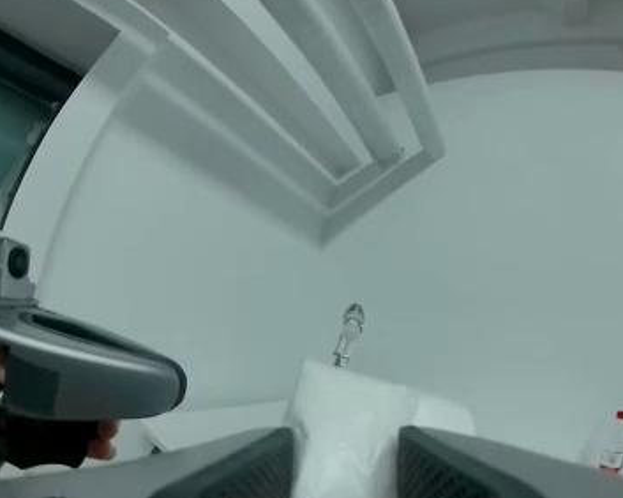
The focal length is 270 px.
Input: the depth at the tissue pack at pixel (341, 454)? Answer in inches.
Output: 3.7 in.
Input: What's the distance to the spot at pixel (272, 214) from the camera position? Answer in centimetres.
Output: 103.9 cm.
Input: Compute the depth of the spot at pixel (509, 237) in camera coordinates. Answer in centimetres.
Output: 75.3 cm.
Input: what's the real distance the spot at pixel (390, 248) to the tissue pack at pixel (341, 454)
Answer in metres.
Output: 0.978 m.
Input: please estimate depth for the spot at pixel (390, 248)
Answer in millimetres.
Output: 1019 mm.
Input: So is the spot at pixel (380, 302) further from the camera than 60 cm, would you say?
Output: Yes.
